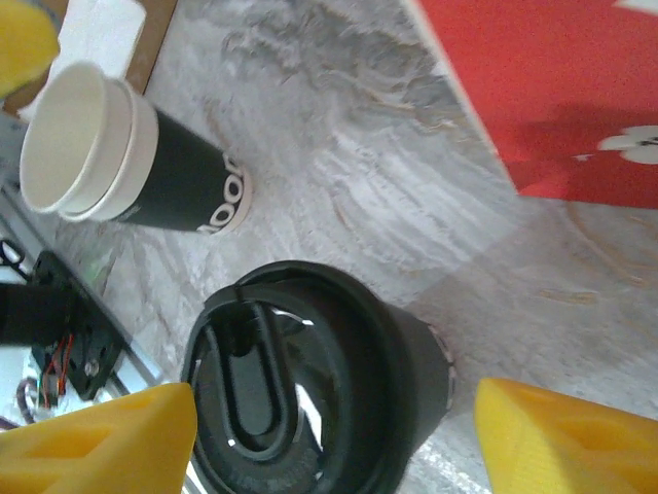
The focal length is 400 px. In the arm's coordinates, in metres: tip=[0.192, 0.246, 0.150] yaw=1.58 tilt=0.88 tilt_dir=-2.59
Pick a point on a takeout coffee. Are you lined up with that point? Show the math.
Takeout coffee: pixel (309, 382)
Where the gripper would land if lowered straight down: (366, 394)
Error right in the image ≈ -0.016 m
Error up in the image ≈ 0.003 m
Image right, in the arm's axes = (cos(yaw), sin(yaw)) = (cos(1.58), sin(1.58)) = (-0.009, 1.000)
Image up, in the arm's axes = (-sin(yaw), cos(yaw)) = (-1.000, -0.009)
Move = error right × image right + error up × image up = -0.016 × (-0.009, 1.000) + 0.003 × (-1.000, -0.009) = (-0.003, -0.016) m
Goal = tip + move = (0.192, 0.246) + (-0.003, -0.016) = (0.189, 0.230) m
Length of the move = √((-0.003)² + (-0.016)²) = 0.016 m
Lined up (within 0.02 m)? 0.016 < 0.02, so yes
